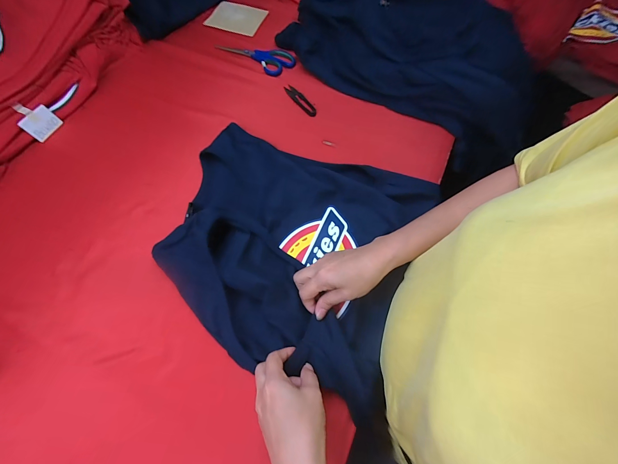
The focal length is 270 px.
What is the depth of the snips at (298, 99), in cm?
55.8
